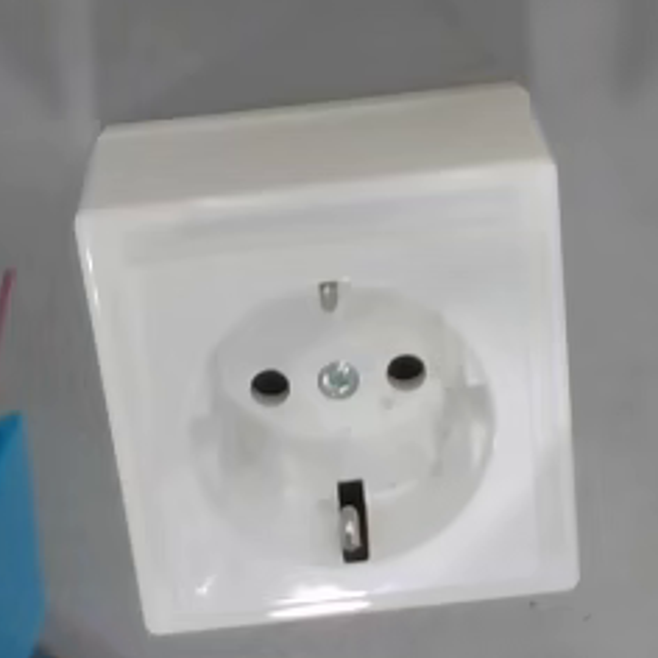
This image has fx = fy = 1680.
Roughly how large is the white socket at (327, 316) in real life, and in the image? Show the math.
Real size ≈ 7.3 cm
Edge pixels: (305, 109), (360, 608)
Size in the image = √((360 − 305)² + (608 − 109)²) = 502 px
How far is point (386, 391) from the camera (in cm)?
23.7
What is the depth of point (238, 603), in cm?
22.9
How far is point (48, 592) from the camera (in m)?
0.285
